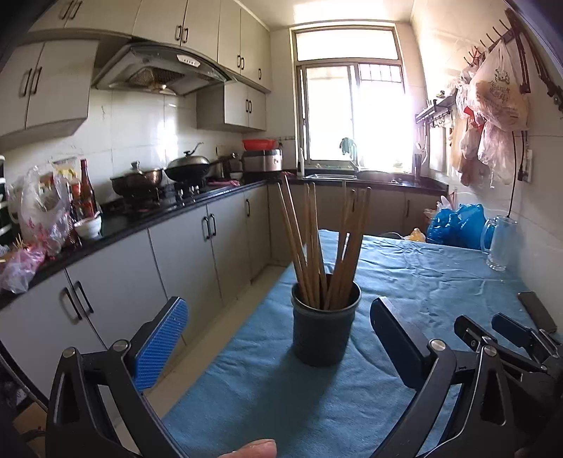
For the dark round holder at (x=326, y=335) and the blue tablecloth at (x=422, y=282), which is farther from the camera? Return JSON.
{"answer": "blue tablecloth"}

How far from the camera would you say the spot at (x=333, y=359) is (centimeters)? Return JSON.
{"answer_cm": 23.6}

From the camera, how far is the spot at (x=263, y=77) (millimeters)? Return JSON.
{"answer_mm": 1720}

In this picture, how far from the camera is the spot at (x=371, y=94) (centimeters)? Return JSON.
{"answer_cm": 170.0}

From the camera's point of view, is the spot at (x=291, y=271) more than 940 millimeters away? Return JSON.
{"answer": false}

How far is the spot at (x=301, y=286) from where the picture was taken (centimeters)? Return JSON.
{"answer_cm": 25.5}

